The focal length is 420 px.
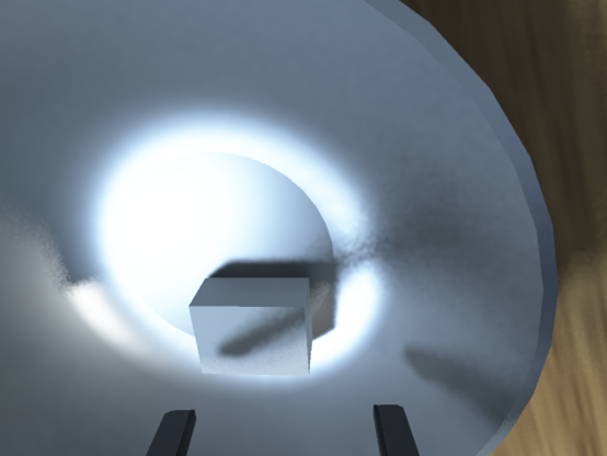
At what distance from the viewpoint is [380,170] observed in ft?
0.370

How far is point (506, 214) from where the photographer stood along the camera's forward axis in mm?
88

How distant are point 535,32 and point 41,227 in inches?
6.00

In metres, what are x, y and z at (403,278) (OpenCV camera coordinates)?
(0.031, 0.016, 0.127)

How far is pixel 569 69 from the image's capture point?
110mm

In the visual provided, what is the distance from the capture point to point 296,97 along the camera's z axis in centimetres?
10.7

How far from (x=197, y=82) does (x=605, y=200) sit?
0.397 feet

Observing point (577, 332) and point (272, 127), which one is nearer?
point (272, 127)

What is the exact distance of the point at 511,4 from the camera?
10.6 centimetres

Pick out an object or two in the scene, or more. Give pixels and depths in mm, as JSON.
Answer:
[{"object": "block", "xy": [253, 326], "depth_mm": 129}, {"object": "bowl", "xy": [235, 174], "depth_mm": 127}]

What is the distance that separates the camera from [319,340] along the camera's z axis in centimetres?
15.0

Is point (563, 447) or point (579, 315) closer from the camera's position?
point (579, 315)

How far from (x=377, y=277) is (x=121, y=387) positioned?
0.102 metres

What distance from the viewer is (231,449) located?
0.501ft

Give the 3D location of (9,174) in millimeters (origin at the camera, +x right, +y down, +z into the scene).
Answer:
(-83, -15, 120)

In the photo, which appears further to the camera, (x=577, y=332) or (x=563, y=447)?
(x=563, y=447)

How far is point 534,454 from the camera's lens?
0.170 meters

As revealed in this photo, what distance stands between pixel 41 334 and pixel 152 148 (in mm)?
76
